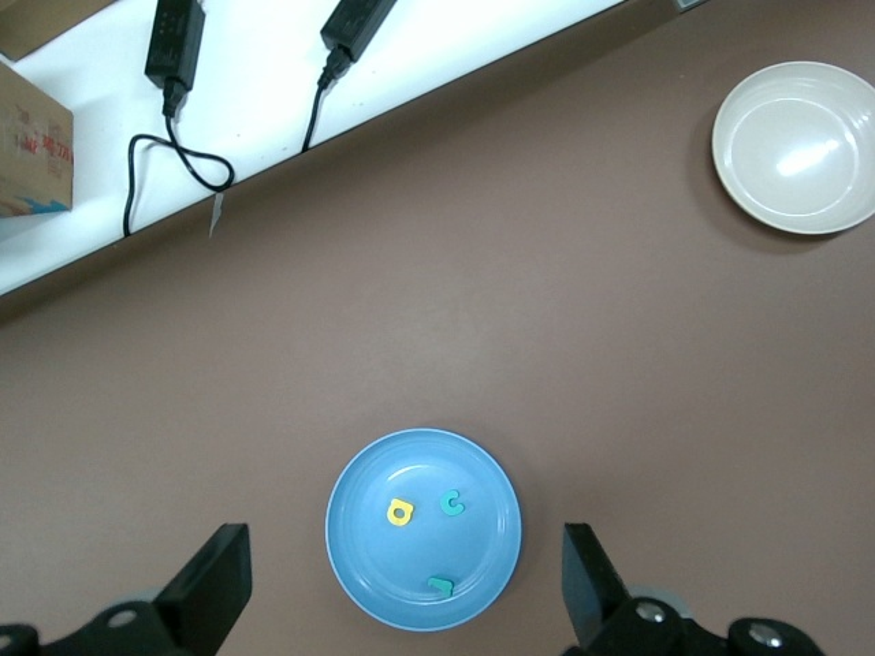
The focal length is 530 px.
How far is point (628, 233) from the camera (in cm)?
58.7
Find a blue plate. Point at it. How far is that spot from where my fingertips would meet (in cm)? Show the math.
Where the fingertips would meet: pixel (408, 534), depth ≈ 16.4 cm
Blue plate: pixel (424, 567), depth ≈ 54.1 cm
Ahead = object depth - fingertip depth = 54.1 - 16.4 = 37.7 cm
Right of the fingertips ≈ -0.7 cm
Down from the fingertips ≈ 17.8 cm
Total distance = sqrt(ahead^2 + right^2 + down^2) = sqrt(37.7^2 + (-0.7)^2 + 17.8^2) = 41.7 cm
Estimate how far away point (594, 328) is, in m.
0.574
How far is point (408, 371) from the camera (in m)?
0.579
